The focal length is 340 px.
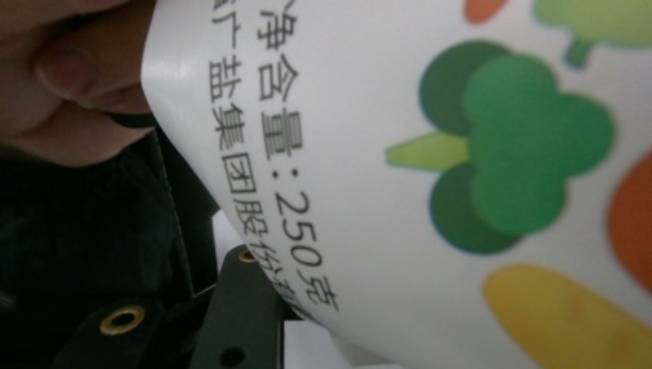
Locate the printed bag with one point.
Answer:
[431,154]

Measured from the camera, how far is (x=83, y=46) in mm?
79
